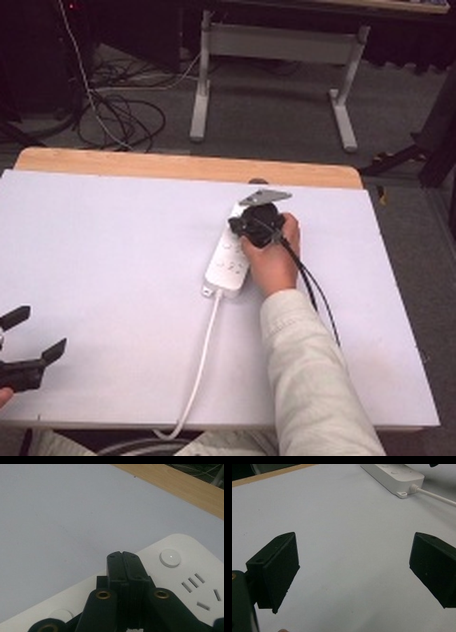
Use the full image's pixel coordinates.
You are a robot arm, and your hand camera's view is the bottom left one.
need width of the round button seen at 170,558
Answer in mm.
approx. 15 millimeters
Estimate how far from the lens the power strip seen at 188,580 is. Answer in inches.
approx. 4.5 inches
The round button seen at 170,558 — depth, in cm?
approx. 12.1 centimeters
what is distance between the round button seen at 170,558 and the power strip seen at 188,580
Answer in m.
approx. 0.019 meters
